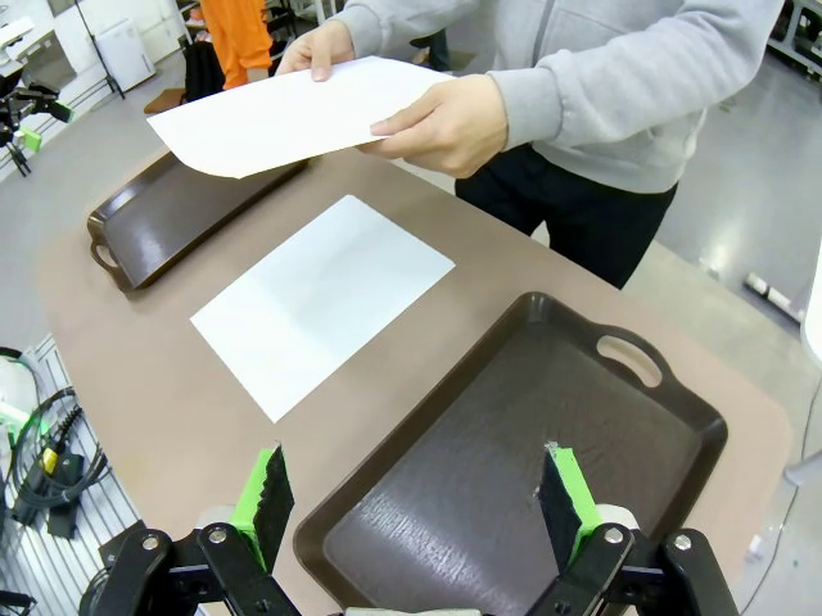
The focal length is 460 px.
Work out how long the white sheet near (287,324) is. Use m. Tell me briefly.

Maybe 0.297 meters.

